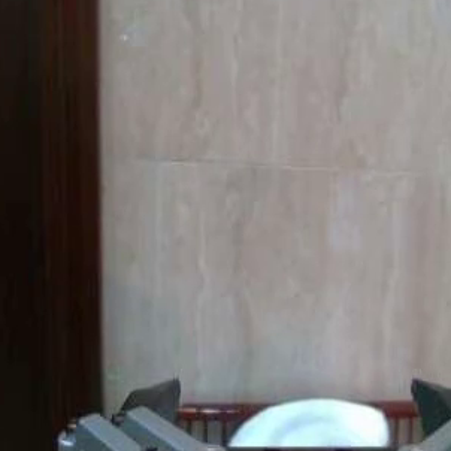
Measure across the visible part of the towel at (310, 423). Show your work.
Real size ~ 15.3 cm
Opposite edges: (242, 423), (387, 423)
Size in the image = 387 - 242 = 145 px
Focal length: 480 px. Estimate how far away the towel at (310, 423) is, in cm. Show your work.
Depth = focal length * real size / size in the image = 480 * 15.3 / 145 = 50.6 cm
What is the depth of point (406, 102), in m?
0.52
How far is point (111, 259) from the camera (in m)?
0.49
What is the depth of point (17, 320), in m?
0.58
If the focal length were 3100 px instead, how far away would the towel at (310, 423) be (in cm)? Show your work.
Depth = focal length * real size / size in the image = 3100 * 15.3 / 145 = 327.1 cm
